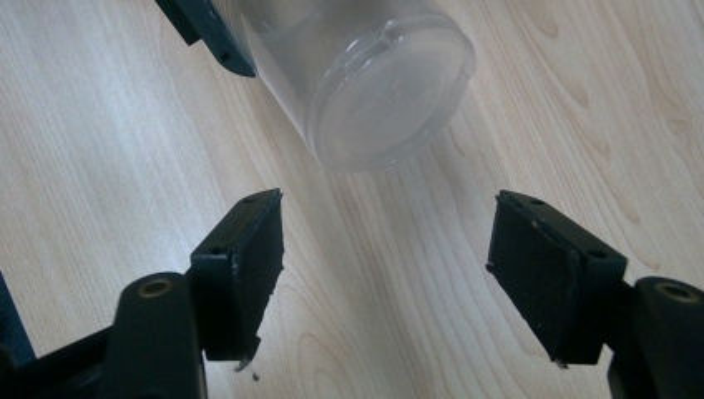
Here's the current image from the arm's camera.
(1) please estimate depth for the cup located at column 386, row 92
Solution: 3.6 inches
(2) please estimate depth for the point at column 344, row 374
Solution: 8.0 inches
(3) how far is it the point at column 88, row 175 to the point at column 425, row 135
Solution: 7.1 inches
